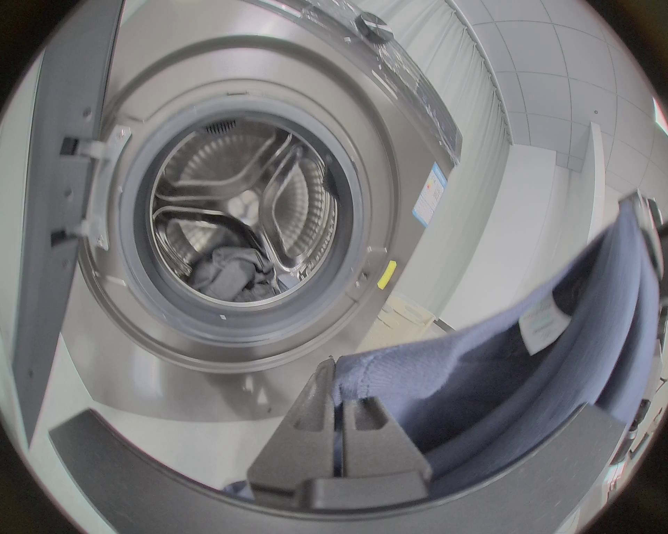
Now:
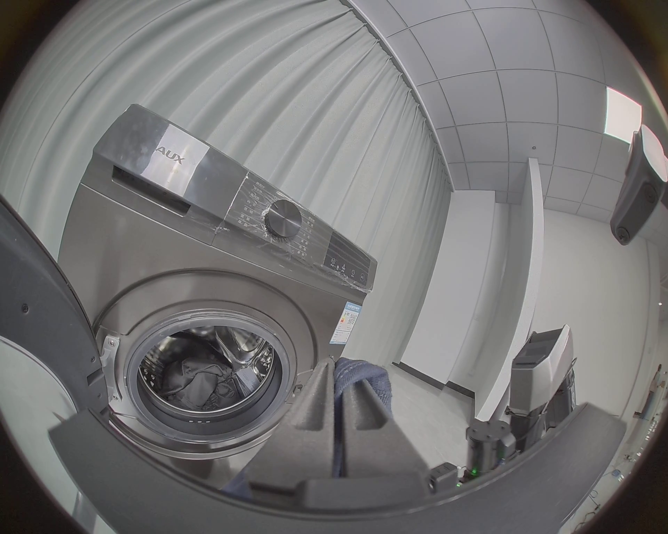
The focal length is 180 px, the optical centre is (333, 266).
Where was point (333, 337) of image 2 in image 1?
[416, 205]
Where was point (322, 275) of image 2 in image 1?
[413, 107]
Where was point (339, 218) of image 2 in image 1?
hidden
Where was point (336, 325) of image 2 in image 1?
[421, 189]
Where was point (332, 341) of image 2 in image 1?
[414, 212]
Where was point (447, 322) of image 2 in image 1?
[494, 283]
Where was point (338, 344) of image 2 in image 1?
[419, 221]
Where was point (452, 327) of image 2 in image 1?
[499, 289]
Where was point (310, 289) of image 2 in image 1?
[399, 116]
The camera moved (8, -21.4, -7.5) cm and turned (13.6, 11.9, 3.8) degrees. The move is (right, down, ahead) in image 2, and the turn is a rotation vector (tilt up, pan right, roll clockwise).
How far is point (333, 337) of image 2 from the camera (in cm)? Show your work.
In image 1: (416, 205)
Lens distortion: too large to triangulate
Depth by eye ≈ 41.9 cm
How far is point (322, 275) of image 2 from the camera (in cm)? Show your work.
In image 1: (413, 107)
Lens distortion: too large to triangulate
Depth by eye ≈ 35.6 cm
